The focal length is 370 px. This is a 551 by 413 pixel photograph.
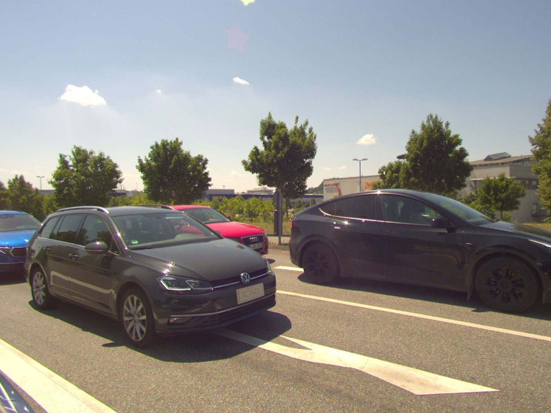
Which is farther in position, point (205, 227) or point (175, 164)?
point (175, 164)

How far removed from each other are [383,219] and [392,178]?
33.5m

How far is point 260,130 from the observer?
2896 centimetres

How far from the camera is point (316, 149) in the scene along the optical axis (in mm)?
28730

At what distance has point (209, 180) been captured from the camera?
128ft

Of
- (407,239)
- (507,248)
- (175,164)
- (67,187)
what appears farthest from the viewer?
(67,187)

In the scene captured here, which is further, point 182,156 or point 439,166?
point 182,156

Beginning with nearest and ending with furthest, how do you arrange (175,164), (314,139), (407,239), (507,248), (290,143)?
(507,248)
(407,239)
(290,143)
(314,139)
(175,164)

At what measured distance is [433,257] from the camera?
17.2 ft

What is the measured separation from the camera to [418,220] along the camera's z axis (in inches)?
254

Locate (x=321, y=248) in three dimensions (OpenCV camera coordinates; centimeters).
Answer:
(80, 71, 643)

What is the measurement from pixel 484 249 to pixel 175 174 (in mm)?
34892

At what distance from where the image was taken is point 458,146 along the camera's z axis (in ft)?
92.2

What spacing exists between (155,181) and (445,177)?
25880mm

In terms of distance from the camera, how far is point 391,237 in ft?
18.6

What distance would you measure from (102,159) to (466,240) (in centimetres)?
4326

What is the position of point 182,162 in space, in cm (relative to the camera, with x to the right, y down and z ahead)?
(-905, -422, 3691)

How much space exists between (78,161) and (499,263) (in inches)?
1749

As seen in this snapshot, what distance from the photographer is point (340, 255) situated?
6.20 metres

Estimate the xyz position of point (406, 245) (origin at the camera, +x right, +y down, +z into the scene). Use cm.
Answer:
(195, 56, 547)

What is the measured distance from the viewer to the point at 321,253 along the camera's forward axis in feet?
20.9

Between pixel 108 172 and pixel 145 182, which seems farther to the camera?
pixel 108 172

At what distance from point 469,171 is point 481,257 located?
25.5 m
